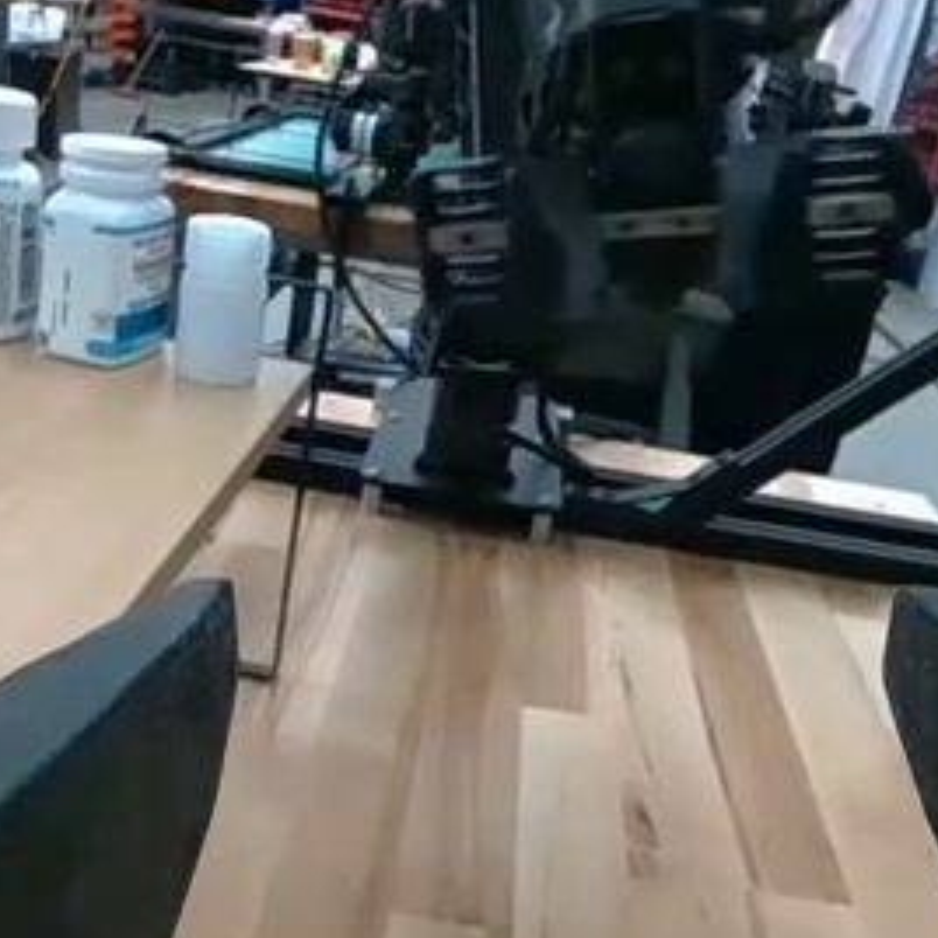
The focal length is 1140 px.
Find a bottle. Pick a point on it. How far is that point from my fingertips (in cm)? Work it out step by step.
Where the fingertips would meet: at (589, 643), depth ≈ 11.0 cm
Bottle: at (106, 218), depth ≈ 42.1 cm
Forward = object depth - fingertip depth = 42.1 - 11.0 = 31.1 cm
Right of the fingertips ≈ -15.1 cm
Down from the fingertips ≈ -10.3 cm
Distance = √(forward² + right² + down²) = √(31.1² + (-15.1)² + (-10.3)²) = 36.1 cm
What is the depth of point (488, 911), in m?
0.413
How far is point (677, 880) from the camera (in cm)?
44.2
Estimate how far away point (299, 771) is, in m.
0.466
